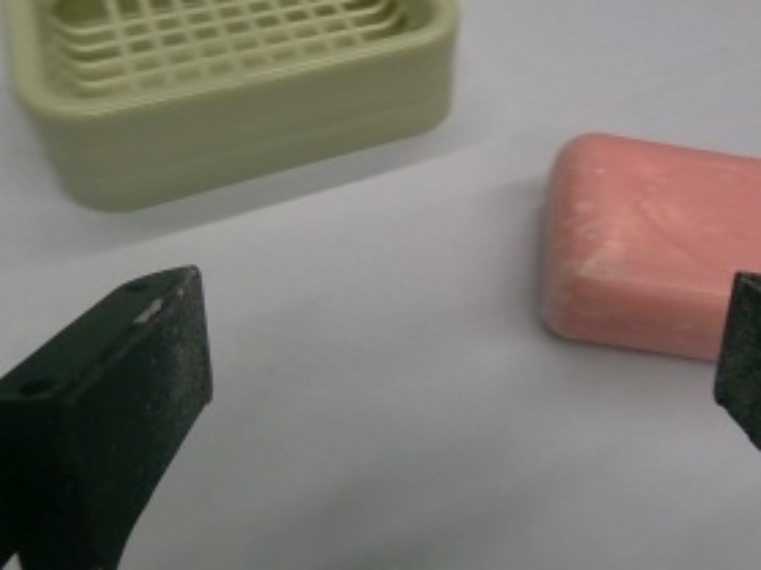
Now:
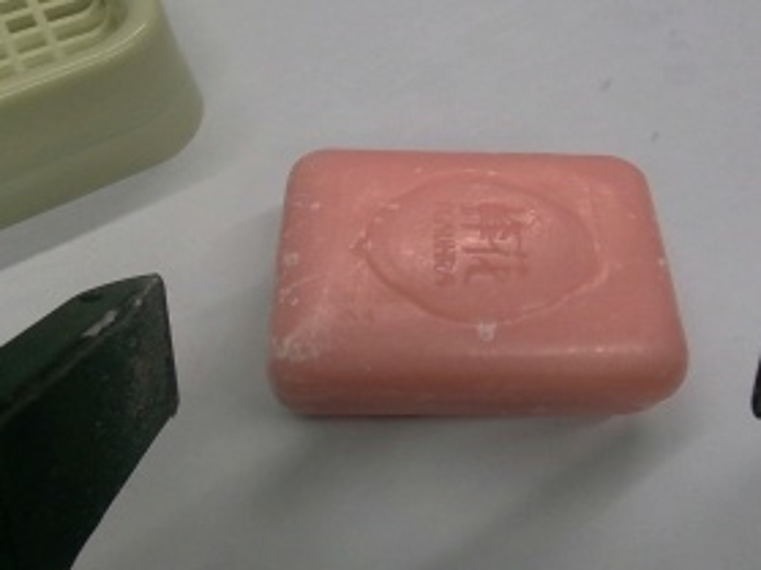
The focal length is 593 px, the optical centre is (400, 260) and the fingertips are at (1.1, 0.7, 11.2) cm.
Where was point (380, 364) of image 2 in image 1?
[659, 291]
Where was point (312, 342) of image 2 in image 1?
[609, 266]
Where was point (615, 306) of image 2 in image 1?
out of view
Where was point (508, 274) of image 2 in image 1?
[756, 241]
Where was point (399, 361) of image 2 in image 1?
[674, 291]
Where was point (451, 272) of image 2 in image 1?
[711, 234]
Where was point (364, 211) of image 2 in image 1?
[638, 180]
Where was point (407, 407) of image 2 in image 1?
[656, 339]
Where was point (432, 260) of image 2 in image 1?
[695, 223]
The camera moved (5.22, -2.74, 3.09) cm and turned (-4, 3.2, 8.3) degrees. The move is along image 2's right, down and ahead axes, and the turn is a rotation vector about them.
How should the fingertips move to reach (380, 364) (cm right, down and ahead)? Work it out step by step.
In image 1: (659, 291)
Lens distortion: small
With the camera's turn undone = (659, 291) rotated by (4, -3.2, -8.3) degrees = (620, 215)
Parallax in x = 620 - 380 = 240 px
Pixels from centre = 620 - 400 = 220 px
Depth = (focal length · move right - pixels from centre · move ahead) / parallax = (593 · 5.22 - 220 · 3.09) / 240 = (3095.46 - 679.8) / 240 = 2415.66 / 240 = 10.1 cm
Right of the camera = (x - centre x) · depth / focal length = (380 - 400) · 10.1 / 593 = -0.3 cm
Down from the camera = (y - centre y) · depth / focal length = (364 - 260) · 10.1 / 593 = 1.8 cm
From the fingertips = (right, down, depth) - fingertips = (-0.3, 1.8, 10.1) - (1.1, 0.7, 11.2) = (-1.4, 1.1, -1.1) cm
If I closed now, would that point be between the fingertips? yes
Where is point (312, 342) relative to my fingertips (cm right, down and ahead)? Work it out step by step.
In image 1: (609, 266)
Lens distortion: small
With the camera's turn undone = (609, 266) rotated by (4, -3.2, -8.3) degrees = (569, 197)
Parallax in x = 569 - 312 = 257 px
Pixels from centre = 569 - 400 = 169 px
Depth = (focal length · move right - pixels from centre · move ahead) / parallax = (593 · 5.22 - 169 · 3.09) / 257 = (3095.46 - 522.21) / 257 = 2573.25 / 257 = 10.0 cm
Right of the camera = (x - centre x) · depth / focal length = (312 - 400) · 10.0 / 593 = -1.5 cm
Down from the camera = (y - centre y) · depth / focal length = (342 - 260) · 10.0 / 593 = 1.4 cm
From the fingertips = (right, down, depth) - fingertips = (-1.5, 1.4, 10.0) - (1.1, 0.7, 11.2) = (-2.6, 0.7, -1.2) cm
If I closed now, would that point be between the fingertips? maybe
